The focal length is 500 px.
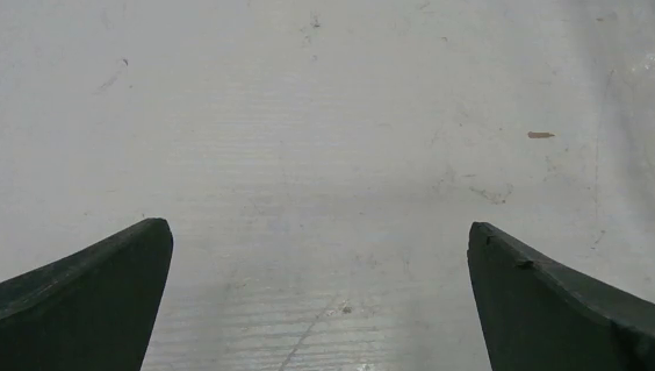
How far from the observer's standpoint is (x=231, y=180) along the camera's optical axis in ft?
0.726

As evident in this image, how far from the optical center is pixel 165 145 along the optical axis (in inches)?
8.94

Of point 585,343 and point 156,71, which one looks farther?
point 156,71

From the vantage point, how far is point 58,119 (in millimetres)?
231

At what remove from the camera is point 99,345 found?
0.108 m

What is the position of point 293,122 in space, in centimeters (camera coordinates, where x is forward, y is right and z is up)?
(23.5, -1.6, 2.9)

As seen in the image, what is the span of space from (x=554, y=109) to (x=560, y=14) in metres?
0.065

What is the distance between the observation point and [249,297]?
0.200 meters

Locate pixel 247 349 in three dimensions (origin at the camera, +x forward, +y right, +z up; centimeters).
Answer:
(19.2, -3.0, -6.2)

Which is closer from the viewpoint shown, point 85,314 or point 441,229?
point 85,314

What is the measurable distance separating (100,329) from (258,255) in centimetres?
10.2

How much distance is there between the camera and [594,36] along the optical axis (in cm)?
26.5

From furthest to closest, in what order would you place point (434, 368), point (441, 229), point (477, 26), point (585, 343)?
point (477, 26) → point (441, 229) → point (434, 368) → point (585, 343)

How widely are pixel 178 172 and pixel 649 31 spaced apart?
219 millimetres

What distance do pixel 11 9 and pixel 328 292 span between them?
0.713 feet

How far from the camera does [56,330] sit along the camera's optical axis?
0.092 meters

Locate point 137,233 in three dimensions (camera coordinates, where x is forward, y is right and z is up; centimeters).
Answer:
(13.0, -4.9, -1.2)

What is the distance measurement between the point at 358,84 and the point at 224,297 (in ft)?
0.387

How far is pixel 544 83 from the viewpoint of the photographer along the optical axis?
0.250 meters

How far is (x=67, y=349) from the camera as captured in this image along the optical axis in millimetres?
96

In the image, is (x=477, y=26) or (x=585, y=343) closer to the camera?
(x=585, y=343)

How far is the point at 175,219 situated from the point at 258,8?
0.122 meters

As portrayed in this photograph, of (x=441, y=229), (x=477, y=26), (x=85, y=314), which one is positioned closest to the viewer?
(x=85, y=314)
